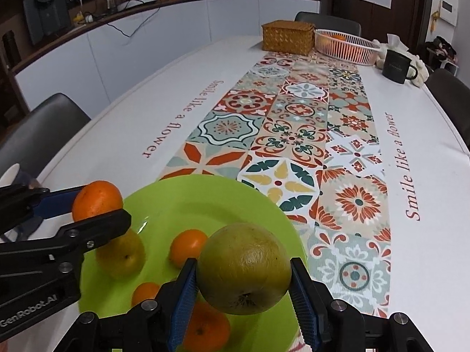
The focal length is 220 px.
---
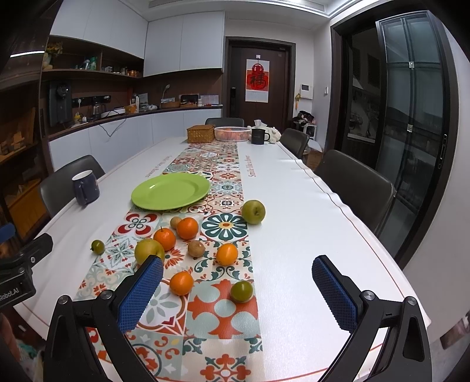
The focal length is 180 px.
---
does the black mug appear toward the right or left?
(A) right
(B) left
B
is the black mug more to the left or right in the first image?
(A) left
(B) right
B
